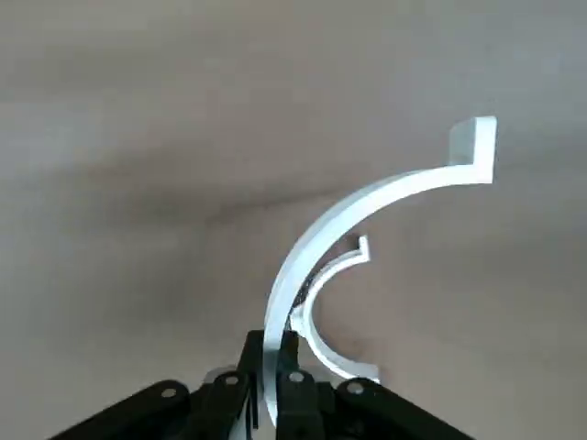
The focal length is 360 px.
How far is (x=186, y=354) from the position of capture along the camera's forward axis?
33.2cm

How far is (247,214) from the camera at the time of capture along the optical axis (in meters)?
0.301

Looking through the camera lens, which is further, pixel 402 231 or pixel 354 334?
pixel 354 334

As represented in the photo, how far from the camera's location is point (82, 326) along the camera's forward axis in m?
0.339

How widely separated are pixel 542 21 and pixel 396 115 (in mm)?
117

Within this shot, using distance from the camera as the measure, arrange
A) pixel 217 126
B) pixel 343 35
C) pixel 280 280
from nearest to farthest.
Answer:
pixel 280 280 → pixel 343 35 → pixel 217 126

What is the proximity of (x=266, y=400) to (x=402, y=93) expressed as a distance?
0.233m

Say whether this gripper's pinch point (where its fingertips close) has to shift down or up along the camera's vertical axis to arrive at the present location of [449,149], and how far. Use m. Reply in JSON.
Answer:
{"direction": "up", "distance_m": 0.086}

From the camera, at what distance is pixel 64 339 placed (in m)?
0.343

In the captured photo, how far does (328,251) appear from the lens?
0.298 metres

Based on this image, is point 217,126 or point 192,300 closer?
point 217,126

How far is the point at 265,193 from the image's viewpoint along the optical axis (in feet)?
0.971

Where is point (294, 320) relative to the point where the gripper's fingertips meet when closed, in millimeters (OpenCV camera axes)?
(9, 24, 127)

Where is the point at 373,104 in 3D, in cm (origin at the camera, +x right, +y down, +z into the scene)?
(6.1, -9.0, 27.4)

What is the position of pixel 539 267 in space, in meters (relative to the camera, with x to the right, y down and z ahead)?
(0.198, 0.037, 0.284)

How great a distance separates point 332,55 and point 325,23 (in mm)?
24

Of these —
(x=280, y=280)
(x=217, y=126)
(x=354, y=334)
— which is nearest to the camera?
(x=280, y=280)

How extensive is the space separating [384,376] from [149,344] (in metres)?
0.220

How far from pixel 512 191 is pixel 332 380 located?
0.216 meters

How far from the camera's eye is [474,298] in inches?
11.60

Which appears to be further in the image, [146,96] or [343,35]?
[146,96]

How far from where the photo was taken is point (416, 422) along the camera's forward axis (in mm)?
86

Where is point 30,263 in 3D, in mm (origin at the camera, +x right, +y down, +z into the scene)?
(-248, 40, 331)

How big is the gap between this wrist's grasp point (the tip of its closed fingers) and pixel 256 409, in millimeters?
36

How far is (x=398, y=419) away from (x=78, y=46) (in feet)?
1.127

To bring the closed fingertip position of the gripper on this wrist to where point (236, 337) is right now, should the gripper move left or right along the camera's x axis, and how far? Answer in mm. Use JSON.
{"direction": "left", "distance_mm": 45}

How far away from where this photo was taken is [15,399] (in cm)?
36.1
